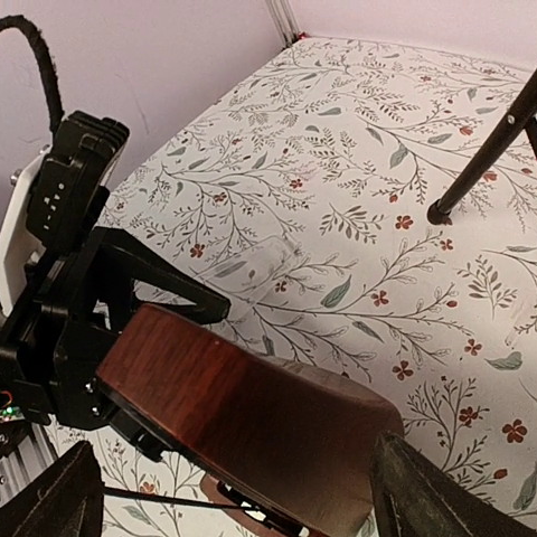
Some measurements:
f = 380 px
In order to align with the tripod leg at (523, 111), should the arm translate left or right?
right
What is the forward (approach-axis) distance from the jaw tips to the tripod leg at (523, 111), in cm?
9.6 centimeters
